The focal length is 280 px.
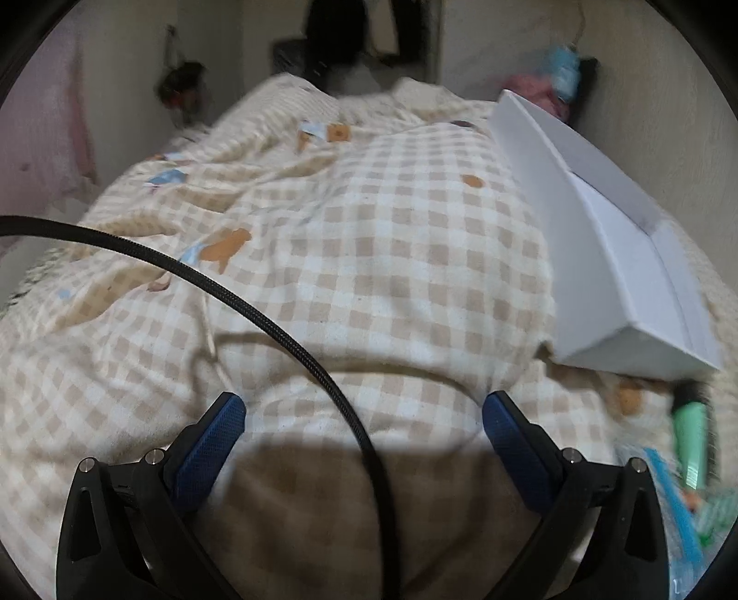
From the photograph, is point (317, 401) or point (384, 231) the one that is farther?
point (384, 231)

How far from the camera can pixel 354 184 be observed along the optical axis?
0.14m

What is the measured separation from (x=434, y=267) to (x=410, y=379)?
0.04 metres

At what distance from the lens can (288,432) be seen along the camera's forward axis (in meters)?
0.09

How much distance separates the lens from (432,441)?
0.08 meters

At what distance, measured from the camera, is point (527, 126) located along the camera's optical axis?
12.2 centimetres

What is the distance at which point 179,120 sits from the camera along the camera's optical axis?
116.1 cm

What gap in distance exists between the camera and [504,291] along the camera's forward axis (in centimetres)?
9.5

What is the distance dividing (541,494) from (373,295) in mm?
84

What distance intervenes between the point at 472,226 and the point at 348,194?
0.06m

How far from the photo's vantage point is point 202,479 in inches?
2.52

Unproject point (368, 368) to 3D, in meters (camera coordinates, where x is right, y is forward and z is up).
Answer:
(0.002, 0.091, -0.017)

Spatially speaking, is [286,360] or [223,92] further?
[223,92]

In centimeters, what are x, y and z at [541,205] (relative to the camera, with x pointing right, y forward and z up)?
(8.9, 11.3, 5.4)

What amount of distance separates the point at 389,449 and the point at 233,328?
73mm

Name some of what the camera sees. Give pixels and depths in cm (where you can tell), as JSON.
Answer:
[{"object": "checked quilt", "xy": [369, 240], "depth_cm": 11.3}, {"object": "green marker", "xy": [691, 438]}, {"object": "open white box", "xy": [613, 258]}]

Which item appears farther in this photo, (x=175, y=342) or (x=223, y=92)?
(x=223, y=92)

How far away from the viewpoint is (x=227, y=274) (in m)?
0.12
